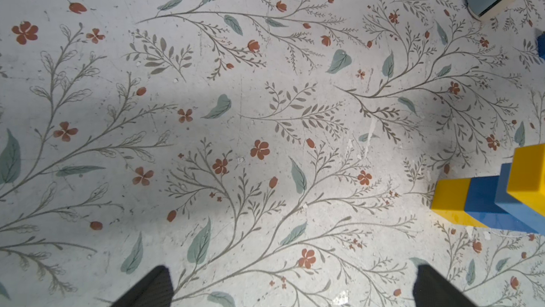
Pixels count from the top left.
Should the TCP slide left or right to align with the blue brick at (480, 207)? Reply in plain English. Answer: Hmm, right.
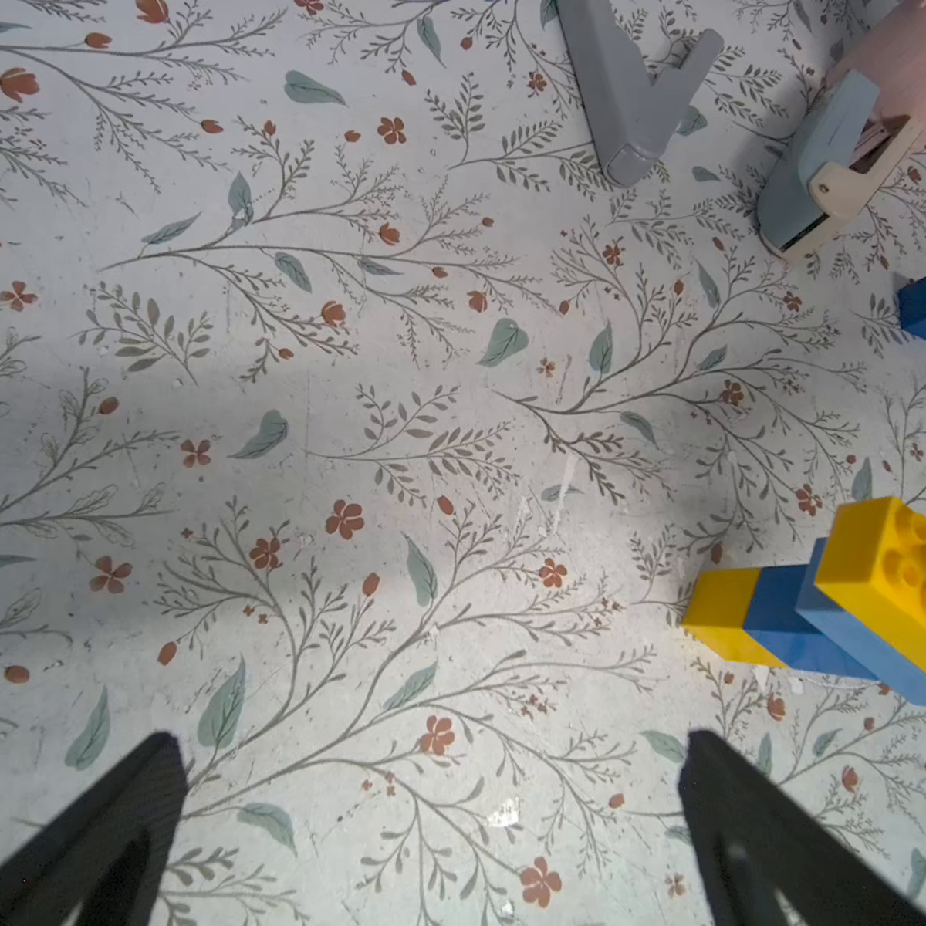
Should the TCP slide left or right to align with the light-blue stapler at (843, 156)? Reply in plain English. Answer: Hmm, right.
